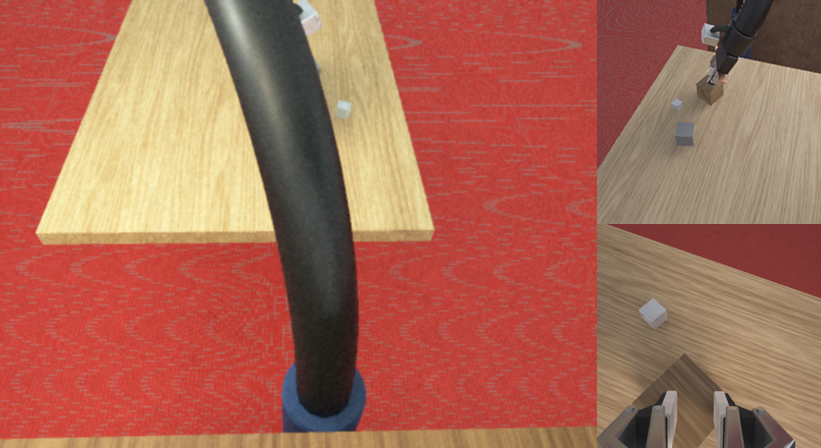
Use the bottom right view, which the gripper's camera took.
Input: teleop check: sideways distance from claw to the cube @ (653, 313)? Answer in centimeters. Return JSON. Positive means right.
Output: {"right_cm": -4.4}
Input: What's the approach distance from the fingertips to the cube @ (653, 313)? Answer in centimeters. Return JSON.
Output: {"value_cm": 7.5}
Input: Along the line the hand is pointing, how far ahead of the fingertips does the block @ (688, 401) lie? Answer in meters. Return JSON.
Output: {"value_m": 0.009}
